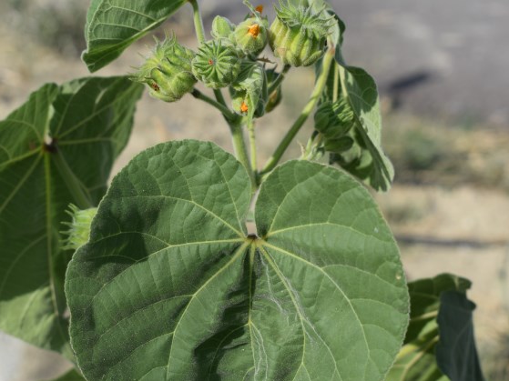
Question: What distance separates the spiky seed capsule at (167, 71) from the camera in inches? Roughly is fine. Return JSON.
Answer: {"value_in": 15}

Question: If I'm looking through this camera, how far away is the green leaf at (236, 299) in inches? Roughly is fine. Return JSON.
Answer: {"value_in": 14}

